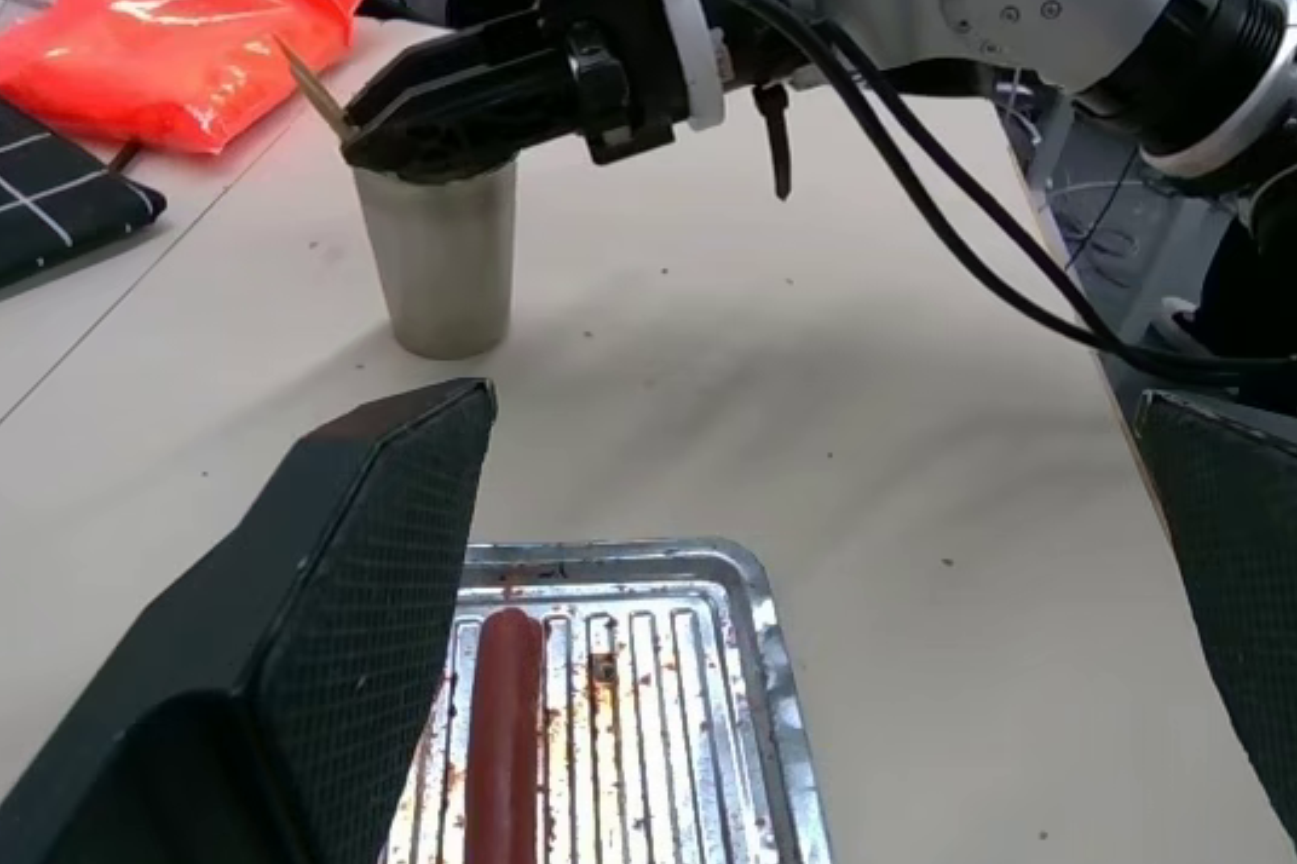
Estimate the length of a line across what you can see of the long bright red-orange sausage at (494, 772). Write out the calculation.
Real size ~ 1.6 cm
Endpoints: (469, 772), (536, 774)
Size in pixels = sqrt((536 - 469)**2 + (774 - 772)**2) = 67 px
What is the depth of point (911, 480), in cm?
34.7
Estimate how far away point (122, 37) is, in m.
0.486
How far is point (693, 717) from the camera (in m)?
0.255
